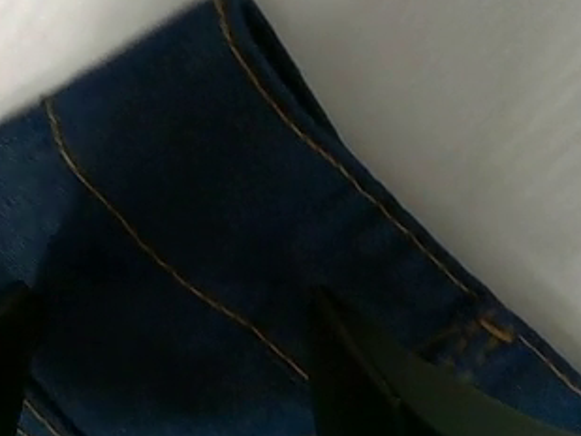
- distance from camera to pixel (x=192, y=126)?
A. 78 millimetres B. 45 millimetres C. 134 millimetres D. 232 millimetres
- C. 134 millimetres
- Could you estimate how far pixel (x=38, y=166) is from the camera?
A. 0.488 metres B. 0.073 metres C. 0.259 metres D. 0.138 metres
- D. 0.138 metres
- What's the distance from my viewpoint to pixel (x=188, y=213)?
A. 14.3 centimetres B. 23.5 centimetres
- A. 14.3 centimetres
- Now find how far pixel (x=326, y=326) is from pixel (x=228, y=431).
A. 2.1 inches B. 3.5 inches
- A. 2.1 inches
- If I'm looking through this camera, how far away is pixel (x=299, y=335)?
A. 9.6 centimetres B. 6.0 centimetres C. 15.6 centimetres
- C. 15.6 centimetres
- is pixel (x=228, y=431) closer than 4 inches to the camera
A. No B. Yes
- A. No
